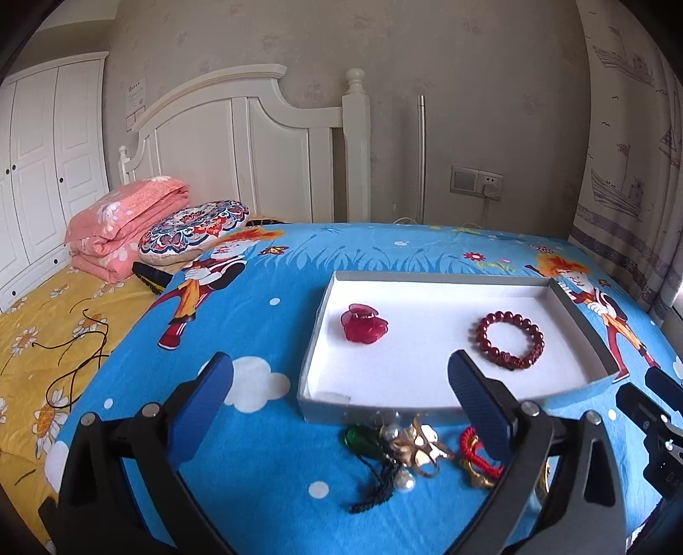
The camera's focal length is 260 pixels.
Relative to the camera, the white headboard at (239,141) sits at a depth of 0.846 meters.
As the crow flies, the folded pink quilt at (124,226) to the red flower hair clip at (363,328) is 0.979 meters.
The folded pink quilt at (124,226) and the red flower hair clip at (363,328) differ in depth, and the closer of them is the red flower hair clip.
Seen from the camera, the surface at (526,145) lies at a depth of 0.596 meters.
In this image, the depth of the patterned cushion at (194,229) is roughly 0.616 meters.
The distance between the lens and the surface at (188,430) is 0.066 meters.
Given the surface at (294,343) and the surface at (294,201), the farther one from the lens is the surface at (294,201).
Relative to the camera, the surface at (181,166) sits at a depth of 0.980 meters.
